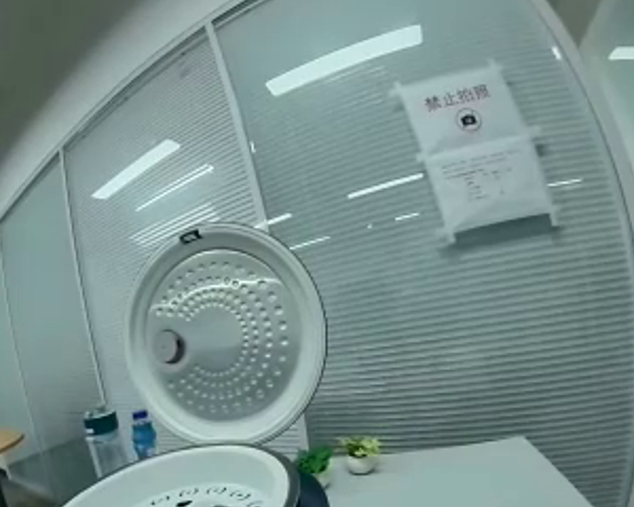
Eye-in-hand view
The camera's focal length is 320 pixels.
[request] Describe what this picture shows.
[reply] An open rice cooker with its lid raised stands by a white surface, with bottles and small potted plants nearby and a glass office partition with horizontal stripes behind.
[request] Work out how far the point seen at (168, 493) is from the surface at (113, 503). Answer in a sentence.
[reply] Going straight from the point seen at (168, 493) to the surface at (113, 503) covers 0.064 m.
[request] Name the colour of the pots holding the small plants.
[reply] White
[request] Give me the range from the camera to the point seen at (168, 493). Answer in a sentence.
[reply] From the lens, the point seen at (168, 493) is about 0.252 m away.
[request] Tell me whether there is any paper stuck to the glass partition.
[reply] Yes, there is paper taped to the glass.
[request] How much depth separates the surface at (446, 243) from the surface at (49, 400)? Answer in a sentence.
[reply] The camera's distance to the surface at (49, 400) is greater than its distance to the surface at (446, 243) by 0.449 m.
